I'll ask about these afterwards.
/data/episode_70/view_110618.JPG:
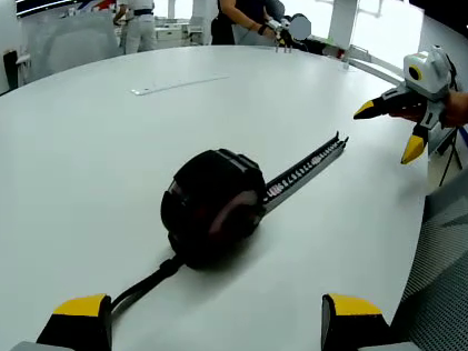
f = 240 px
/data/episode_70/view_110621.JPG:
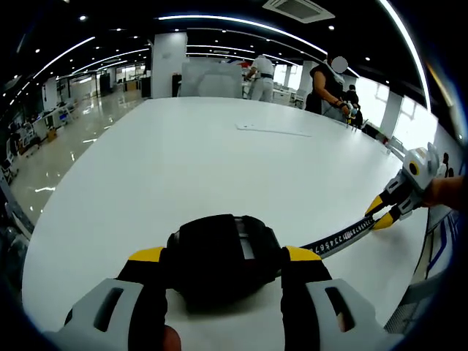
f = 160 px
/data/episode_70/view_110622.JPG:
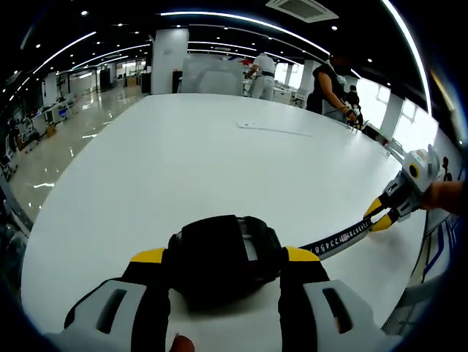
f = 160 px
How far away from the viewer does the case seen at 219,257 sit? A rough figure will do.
roughly 7 centimetres

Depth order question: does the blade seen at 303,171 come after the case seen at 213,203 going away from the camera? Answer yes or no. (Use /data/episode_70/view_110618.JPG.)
yes

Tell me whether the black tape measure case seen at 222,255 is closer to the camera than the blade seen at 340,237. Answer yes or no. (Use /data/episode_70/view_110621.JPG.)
yes

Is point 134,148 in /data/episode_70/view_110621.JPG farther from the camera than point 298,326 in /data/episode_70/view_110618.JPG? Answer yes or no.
yes

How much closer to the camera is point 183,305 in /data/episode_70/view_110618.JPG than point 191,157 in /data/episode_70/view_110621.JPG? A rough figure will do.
14 centimetres

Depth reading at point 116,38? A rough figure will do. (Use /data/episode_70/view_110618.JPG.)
roughly 89 centimetres

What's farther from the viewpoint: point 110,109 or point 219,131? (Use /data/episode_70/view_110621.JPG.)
point 110,109

